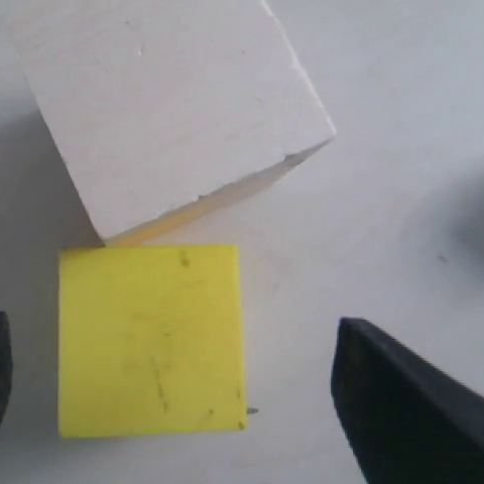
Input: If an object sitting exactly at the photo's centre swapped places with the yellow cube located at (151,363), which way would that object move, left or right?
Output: left
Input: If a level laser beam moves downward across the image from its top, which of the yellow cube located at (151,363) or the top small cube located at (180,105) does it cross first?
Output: the top small cube
